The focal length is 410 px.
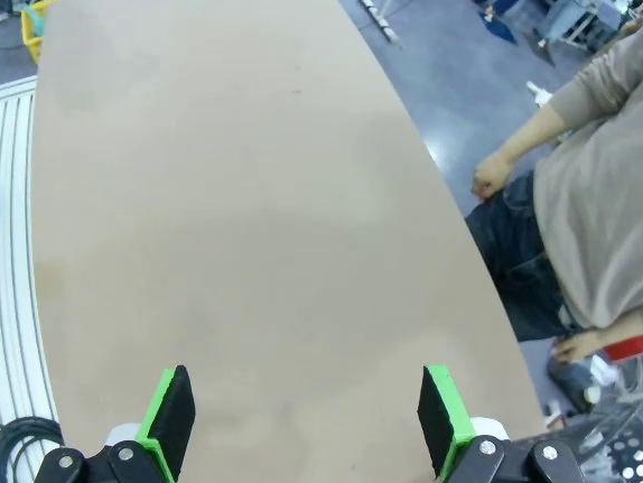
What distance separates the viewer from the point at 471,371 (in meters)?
0.500

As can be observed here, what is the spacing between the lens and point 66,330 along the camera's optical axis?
0.374 m

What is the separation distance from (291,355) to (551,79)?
129.49 inches

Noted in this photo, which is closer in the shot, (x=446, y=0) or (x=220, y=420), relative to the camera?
(x=220, y=420)

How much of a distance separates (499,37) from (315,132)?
292.8cm

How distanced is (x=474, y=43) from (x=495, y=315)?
2618 mm

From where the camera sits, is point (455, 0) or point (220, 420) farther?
point (455, 0)

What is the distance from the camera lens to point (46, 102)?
477 mm

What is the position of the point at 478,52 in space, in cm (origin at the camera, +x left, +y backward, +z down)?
(-109.0, -248.0, -132.4)

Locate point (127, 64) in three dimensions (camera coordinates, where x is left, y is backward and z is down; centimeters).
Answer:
(30.0, -54.5, -28.1)

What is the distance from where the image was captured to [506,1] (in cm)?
264.2

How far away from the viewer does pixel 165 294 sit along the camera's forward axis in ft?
1.402

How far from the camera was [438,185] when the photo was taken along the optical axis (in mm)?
617

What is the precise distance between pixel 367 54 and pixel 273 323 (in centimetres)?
53.5

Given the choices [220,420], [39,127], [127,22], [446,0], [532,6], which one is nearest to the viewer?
[220,420]

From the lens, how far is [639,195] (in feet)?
1.516

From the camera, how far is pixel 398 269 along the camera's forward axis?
53.1 cm

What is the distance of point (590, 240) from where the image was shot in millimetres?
566

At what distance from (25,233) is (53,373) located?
0.989 ft

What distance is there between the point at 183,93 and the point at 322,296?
13.98 inches

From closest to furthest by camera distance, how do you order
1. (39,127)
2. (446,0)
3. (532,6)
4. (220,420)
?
(220,420) < (39,127) < (446,0) < (532,6)

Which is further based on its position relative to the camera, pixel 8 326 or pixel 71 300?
pixel 8 326

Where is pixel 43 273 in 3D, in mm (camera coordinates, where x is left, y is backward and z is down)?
(318, -389, 33)
